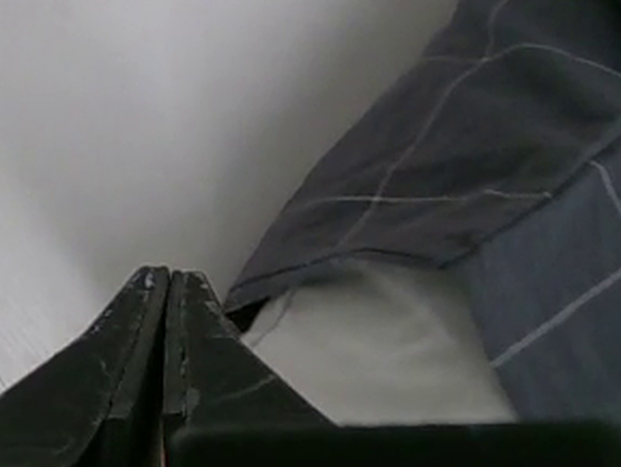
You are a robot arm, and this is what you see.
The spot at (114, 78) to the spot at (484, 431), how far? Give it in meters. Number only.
0.343
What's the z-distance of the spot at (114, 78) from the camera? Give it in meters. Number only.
0.356
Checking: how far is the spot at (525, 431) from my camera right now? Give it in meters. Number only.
0.034
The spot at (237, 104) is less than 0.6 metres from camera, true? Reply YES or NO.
YES
